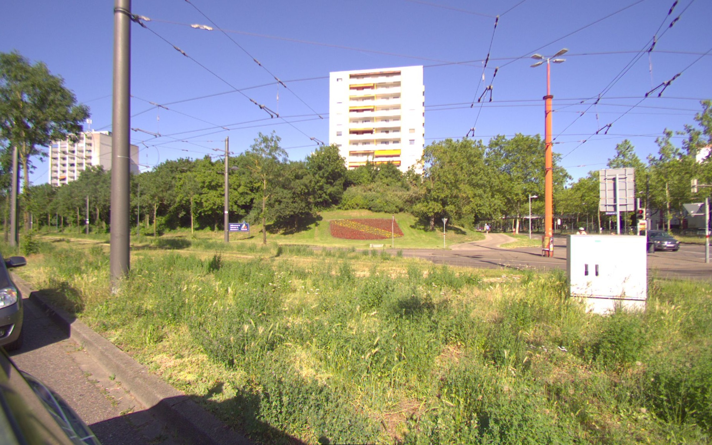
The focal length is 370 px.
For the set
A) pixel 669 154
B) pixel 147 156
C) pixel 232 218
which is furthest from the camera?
pixel 232 218

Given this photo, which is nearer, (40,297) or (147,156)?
(40,297)

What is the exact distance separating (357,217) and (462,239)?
14413mm

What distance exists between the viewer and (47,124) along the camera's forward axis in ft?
49.2

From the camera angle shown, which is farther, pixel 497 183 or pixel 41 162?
pixel 497 183

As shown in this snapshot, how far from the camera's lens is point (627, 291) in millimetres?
6334

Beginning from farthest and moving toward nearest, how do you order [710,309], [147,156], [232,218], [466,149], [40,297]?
[466,149], [232,218], [147,156], [40,297], [710,309]

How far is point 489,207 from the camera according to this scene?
69.8 m

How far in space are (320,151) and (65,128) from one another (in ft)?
130

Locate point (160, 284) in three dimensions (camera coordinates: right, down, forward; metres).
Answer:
(-3.70, 1.21, 7.20)

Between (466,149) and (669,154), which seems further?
(466,149)

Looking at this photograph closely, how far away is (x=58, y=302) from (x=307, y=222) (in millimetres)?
44402

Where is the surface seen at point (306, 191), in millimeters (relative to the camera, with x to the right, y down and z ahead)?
(-5228, -3417, 44492)

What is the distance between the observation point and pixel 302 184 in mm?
43707

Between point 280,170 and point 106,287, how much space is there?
825 inches

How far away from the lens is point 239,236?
5081cm

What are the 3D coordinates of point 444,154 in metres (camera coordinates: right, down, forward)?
(11.65, -7.99, 45.86)

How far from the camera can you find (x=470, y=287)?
9185 mm

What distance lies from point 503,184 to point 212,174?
52.0 m

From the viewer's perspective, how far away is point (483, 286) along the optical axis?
9.36 m

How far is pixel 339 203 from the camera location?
54224 mm

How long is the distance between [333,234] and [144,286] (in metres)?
37.9

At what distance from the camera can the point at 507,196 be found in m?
73.7
